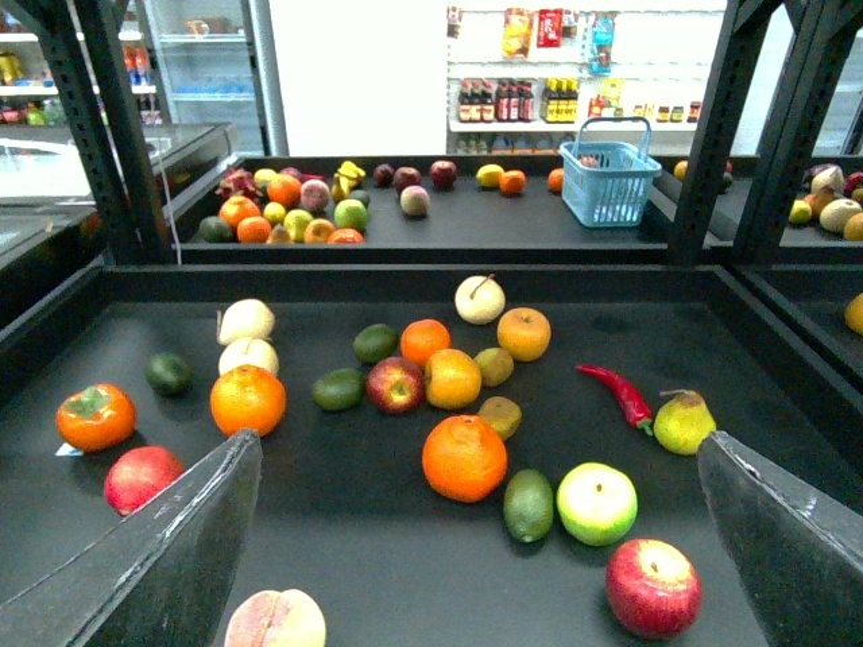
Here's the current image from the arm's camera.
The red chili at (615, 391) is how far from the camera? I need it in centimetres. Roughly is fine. 79 cm
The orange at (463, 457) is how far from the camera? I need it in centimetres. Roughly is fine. 60 cm
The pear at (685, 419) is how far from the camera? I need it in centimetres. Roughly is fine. 67 cm
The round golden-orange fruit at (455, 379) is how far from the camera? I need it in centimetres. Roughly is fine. 75 cm
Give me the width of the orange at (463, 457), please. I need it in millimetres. 98 mm
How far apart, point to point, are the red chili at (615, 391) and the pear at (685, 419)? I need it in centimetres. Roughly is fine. 13 cm
